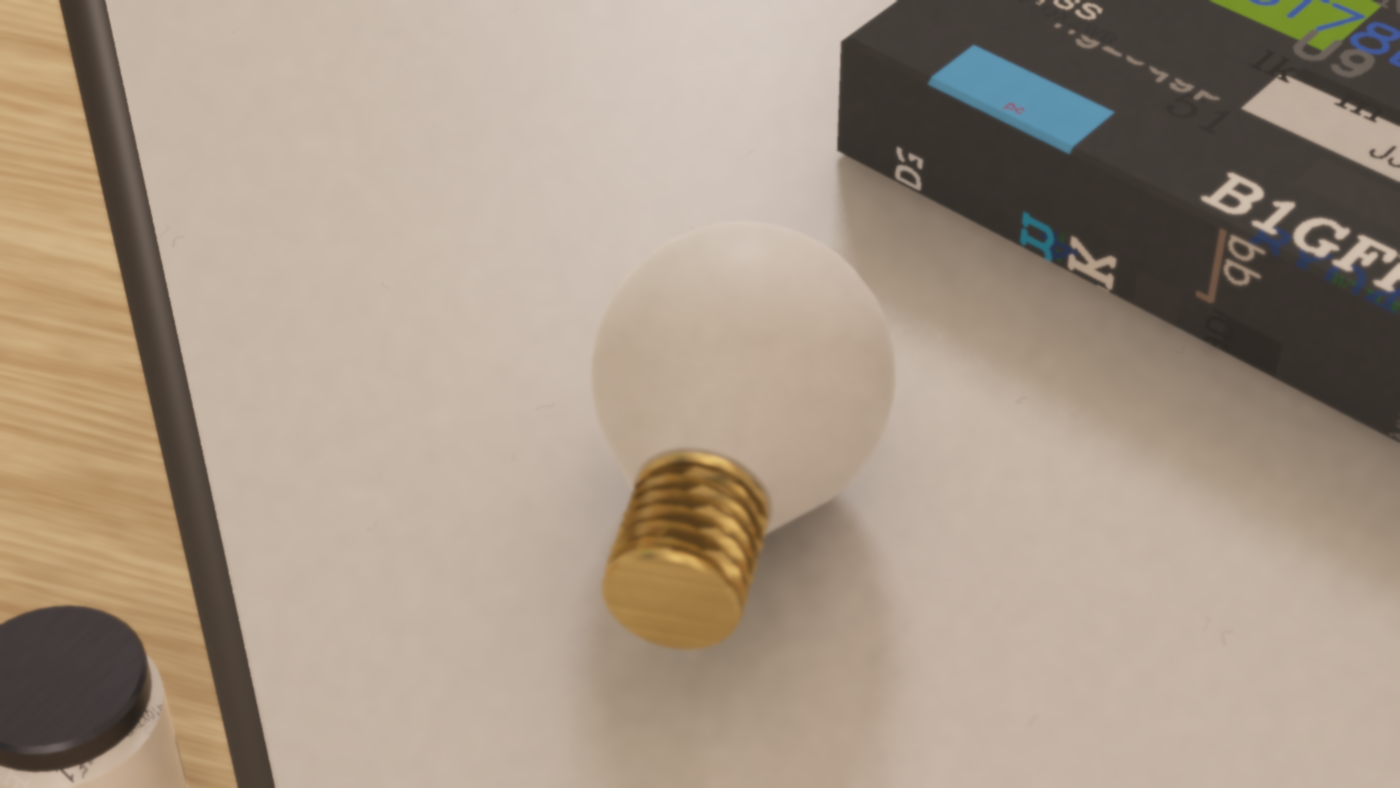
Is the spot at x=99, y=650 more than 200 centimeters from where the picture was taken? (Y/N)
N
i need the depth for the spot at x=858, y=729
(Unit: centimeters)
approx. 29.7 centimeters
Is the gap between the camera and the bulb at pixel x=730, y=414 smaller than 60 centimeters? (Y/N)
Y
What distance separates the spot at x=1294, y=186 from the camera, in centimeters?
approx. 33.5 centimeters
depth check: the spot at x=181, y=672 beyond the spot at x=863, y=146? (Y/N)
Y
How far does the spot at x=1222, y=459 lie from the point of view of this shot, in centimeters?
approx. 32.9 centimeters
